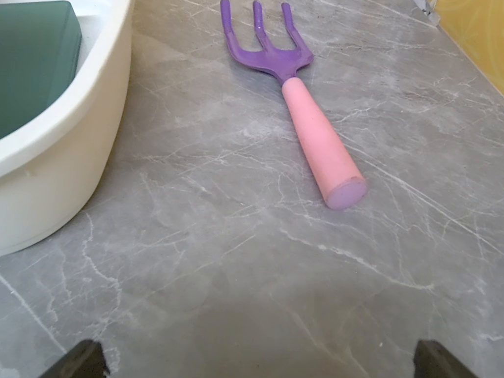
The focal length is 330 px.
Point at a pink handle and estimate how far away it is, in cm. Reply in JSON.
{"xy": [339, 180], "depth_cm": 19.1}
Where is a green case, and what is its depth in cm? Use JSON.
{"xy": [9, 70], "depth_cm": 21.9}
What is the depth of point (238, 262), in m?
0.181
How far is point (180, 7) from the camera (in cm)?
34.7
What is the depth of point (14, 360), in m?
0.146
